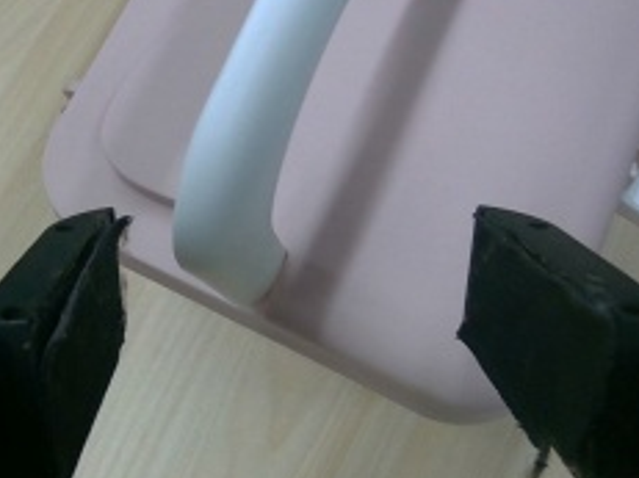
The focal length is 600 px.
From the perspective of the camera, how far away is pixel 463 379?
0.150 metres

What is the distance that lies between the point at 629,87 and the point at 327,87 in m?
0.078

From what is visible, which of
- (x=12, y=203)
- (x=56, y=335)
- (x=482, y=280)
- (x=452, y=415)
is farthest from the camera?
(x=12, y=203)

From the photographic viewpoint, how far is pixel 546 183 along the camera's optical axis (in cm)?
15.8

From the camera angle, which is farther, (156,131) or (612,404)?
(156,131)

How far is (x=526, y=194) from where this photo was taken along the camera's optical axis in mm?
158

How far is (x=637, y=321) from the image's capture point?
0.235 ft

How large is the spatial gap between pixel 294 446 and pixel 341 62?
0.639 feet

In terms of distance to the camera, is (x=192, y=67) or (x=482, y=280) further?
(x=192, y=67)

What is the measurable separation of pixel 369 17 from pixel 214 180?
91 mm

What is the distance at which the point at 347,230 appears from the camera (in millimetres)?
154

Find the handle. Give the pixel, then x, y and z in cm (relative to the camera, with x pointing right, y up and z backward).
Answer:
(272, 109), at (-0.8, 2.2, -10.0)

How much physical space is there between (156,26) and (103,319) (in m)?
0.113

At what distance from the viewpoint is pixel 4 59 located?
342mm

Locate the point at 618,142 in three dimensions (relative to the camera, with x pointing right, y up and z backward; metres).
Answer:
(0.076, 0.025, -0.162)

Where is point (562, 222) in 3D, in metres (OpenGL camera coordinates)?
(0.060, 0.004, -0.157)

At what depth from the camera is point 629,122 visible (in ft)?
0.535

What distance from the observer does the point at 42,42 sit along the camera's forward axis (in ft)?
1.129
